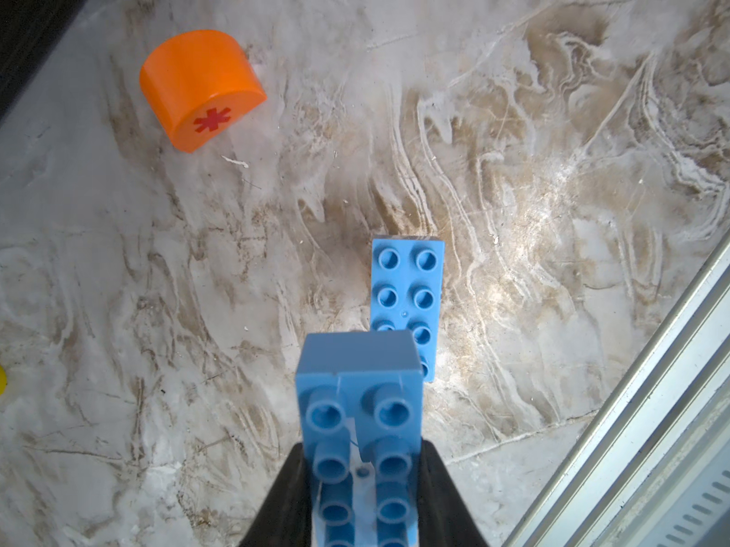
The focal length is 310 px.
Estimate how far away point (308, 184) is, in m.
0.205
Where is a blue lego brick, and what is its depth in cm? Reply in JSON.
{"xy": [361, 378], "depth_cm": 7.6}
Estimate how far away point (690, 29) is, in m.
0.173
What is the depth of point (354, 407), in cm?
7.8
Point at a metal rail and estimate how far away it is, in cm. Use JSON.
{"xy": [690, 332], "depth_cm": 21.2}
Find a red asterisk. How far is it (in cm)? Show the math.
Pixel: (212, 120)
Opposite edges: (194, 121), (230, 117)
Span in the image = sqrt((230 - 194)^2 + (121 - 117)^2) = 36 px
Real span ≈ 2.1 cm
Distance from the camera = focal length * real span / span in the image = 310 * 2.1 / 36 = 18.1 cm
